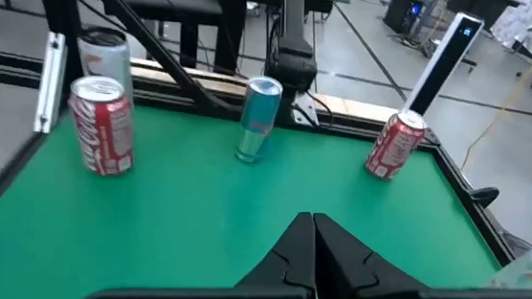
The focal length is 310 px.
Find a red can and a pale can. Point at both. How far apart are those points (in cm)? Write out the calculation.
Red can: pixel (99, 103), depth ≈ 35.8 cm
Pale can: pixel (101, 41), depth ≈ 39.2 cm
Difference in the image plane ≈ 9.0 cm
Depth difference = 39.2 - 35.8 = 3.4 cm
Straight-line distance = sqrt(difference in the image plane^2 + depth difference^2) = sqrt(9.0^2 + 3.4^2) = 9.6 cm
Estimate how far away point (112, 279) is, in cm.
33.3
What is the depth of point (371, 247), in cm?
46.0
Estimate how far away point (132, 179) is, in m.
0.441
